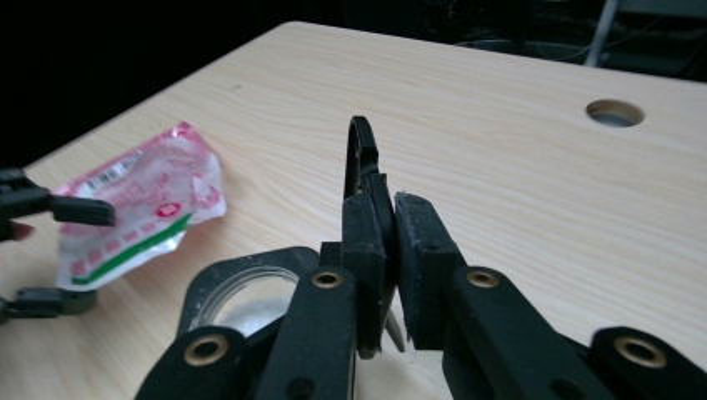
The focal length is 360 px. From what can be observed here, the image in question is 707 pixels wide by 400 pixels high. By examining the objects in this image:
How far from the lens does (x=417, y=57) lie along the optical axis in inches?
19.49

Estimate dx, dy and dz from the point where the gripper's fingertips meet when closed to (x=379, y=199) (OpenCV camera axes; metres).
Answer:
(-0.001, -0.007, -0.004)

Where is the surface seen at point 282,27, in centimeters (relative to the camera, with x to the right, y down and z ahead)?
(-12.6, -31.0, 64.9)

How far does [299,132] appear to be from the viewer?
0.412 meters

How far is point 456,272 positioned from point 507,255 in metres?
0.214

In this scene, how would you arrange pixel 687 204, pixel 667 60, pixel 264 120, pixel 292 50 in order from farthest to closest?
pixel 667 60, pixel 292 50, pixel 264 120, pixel 687 204

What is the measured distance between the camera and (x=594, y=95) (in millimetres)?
380

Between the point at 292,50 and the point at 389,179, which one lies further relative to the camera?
the point at 292,50

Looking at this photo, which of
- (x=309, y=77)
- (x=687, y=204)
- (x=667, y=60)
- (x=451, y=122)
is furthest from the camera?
(x=667, y=60)

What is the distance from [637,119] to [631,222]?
0.490 ft

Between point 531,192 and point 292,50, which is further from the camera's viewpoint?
point 292,50

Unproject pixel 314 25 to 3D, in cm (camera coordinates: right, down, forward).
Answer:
(-6.7, -30.4, 63.1)

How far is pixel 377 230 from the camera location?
0.086m

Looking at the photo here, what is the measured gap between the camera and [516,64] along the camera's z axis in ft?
1.464

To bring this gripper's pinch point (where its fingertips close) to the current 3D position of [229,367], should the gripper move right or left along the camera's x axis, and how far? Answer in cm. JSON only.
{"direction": "left", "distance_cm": 2.7}

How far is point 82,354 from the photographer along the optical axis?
0.260 m

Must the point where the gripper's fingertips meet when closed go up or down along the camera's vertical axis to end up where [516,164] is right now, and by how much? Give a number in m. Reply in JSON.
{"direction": "up", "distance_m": 0.039}

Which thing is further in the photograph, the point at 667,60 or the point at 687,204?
the point at 667,60

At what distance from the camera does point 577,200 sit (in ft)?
0.951

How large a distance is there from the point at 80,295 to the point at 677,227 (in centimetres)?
41.2

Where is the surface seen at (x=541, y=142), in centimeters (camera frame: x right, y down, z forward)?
(17.9, -5.4, 34.3)

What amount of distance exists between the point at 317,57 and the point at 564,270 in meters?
0.440

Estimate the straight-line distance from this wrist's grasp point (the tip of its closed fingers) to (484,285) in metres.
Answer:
0.047

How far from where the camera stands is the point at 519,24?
1.551m

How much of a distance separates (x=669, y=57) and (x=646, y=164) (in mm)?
1664

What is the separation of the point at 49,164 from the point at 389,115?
42.4 centimetres

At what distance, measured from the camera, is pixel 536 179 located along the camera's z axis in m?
0.312
